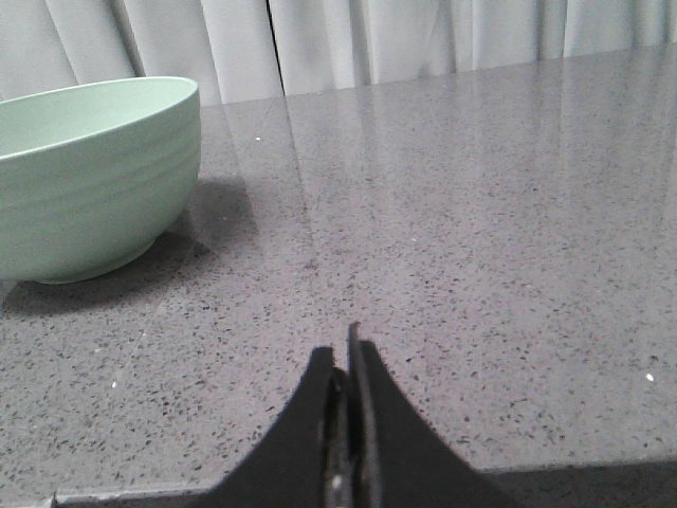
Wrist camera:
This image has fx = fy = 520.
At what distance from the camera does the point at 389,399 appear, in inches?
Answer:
3.4 in.
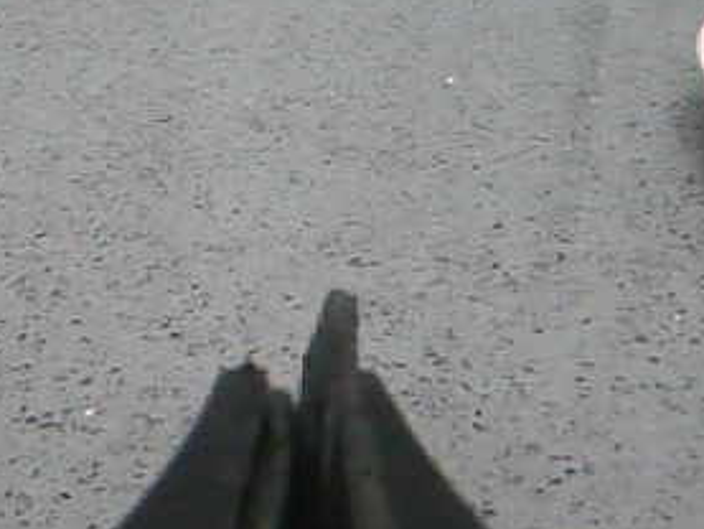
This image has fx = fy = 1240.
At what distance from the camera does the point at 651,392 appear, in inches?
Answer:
10.0 in.
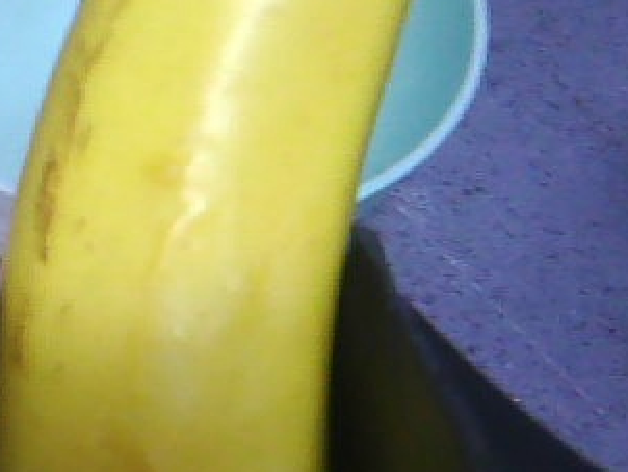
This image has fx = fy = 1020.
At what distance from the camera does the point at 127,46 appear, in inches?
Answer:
4.2 in.
